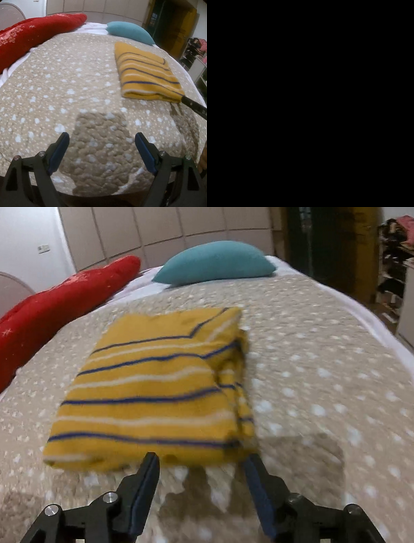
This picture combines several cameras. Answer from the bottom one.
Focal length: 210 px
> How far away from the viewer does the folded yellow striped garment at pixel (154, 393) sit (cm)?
17 centimeters
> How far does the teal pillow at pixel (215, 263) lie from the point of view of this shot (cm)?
65 centimeters
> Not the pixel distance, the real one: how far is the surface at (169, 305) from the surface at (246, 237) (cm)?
176 centimeters
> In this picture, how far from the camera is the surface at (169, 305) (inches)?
20 inches
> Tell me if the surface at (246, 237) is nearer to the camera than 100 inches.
yes
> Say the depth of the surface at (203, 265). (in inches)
26 inches
